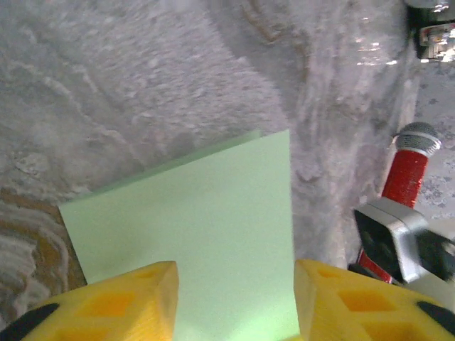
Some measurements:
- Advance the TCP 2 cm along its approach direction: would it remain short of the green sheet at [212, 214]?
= Yes.
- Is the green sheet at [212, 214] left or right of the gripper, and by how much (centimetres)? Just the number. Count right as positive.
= -1
